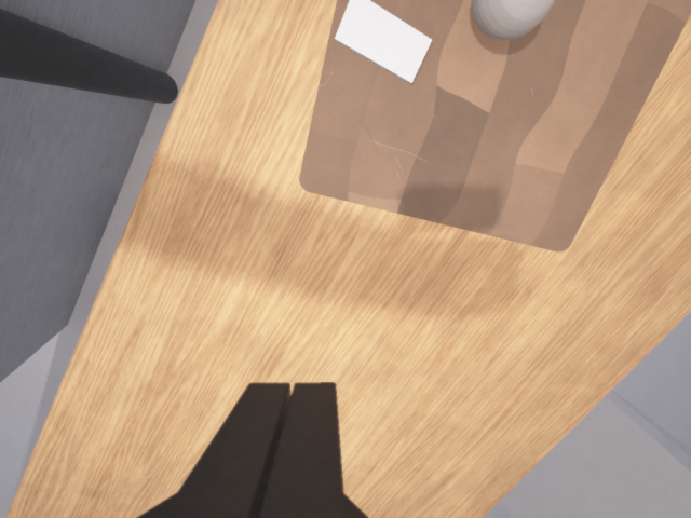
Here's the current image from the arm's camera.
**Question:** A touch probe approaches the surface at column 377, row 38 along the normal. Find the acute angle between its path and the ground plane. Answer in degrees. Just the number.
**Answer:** 90

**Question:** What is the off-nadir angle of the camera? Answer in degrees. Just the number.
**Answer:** 23

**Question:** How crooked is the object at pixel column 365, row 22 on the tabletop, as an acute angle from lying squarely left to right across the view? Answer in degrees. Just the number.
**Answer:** 25

